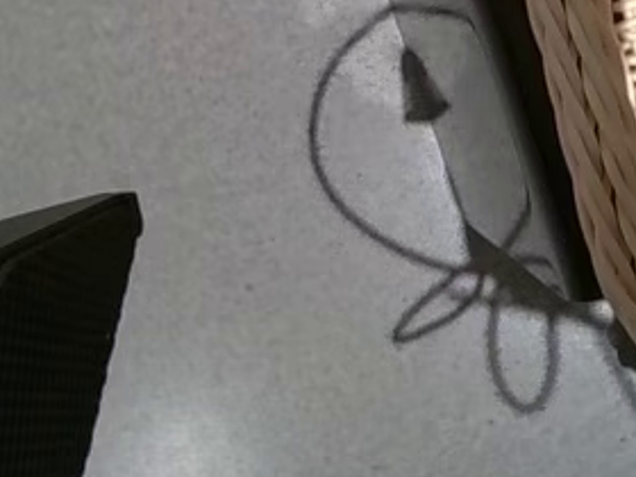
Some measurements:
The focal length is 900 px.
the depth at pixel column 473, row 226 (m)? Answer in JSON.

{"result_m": 0.599}

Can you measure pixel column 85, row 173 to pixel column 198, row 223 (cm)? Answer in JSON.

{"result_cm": 9.1}

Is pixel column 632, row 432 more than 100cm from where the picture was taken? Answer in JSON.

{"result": false}

